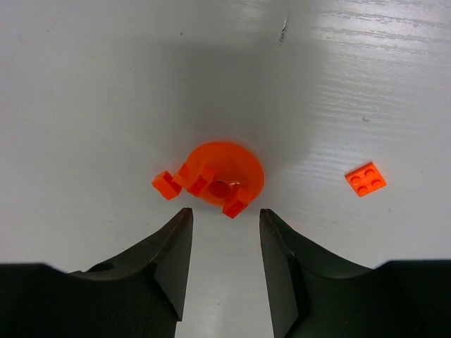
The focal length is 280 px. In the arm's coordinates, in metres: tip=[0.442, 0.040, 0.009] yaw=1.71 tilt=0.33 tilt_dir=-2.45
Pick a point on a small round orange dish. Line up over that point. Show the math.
Small round orange dish: at (229, 166)
Going straight down, the gripper lands at: (227, 205)
Offset right in the image ≈ 0.000 m
Offset up in the image ≈ 0.019 m
Image right, in the arm's axes = (cos(yaw), sin(yaw)) = (cos(1.71), sin(1.71)) = (-0.139, 0.990)
Image up, in the arm's axes = (-sin(yaw), cos(yaw)) = (-0.990, -0.139)
Move = offset right * image right + offset up * image up = 0.000 * (-0.139, 0.990) + 0.019 * (-0.990, -0.139) = (-0.019, -0.003) m
New position = tip + move = (0.442, 0.040) + (-0.019, -0.003) = (0.423, 0.037) m
Distance to move = sqrt((-0.019)^2 + (-0.003)^2) = 0.019 m
Lined up to begin with (within 0.02 m)? 0.019 < 0.02, so yes
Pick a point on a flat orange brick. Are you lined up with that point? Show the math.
Flat orange brick: at (366, 178)
Going straight down, the gripper lands at: (227, 205)
Offset right in the image ≈ 0.074 m
Offset up in the image ≈ 0.015 m
Image right, in the arm's axes = (cos(yaw), sin(yaw)) = (cos(1.71), sin(1.71)) = (-0.139, 0.990)
Image up, in the arm's axes = (-sin(yaw), cos(yaw)) = (-0.990, -0.139)
Move = offset right * image right + offset up * image up = 0.074 * (-0.139, 0.990) + 0.015 * (-0.990, -0.139) = (-0.025, 0.071) m
New position = tip + move = (0.442, 0.040) + (-0.025, 0.071) = (0.417, 0.111) m
Distance to move = sqrt((-0.025)^2 + 0.071^2) = 0.075 m
Lined up (within 0.02 m)? 0.075 >= 0.02, so no
